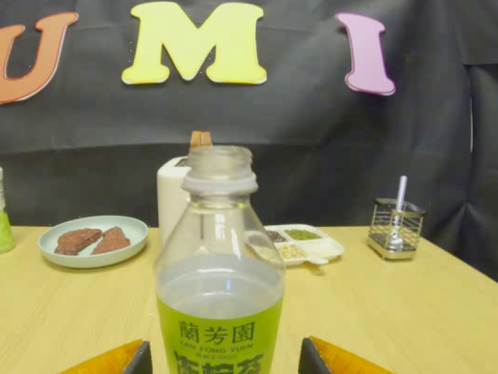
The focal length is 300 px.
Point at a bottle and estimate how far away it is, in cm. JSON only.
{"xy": [221, 270], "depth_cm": 12.5}
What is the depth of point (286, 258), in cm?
46.1
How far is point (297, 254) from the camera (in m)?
0.473
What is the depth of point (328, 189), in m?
0.717
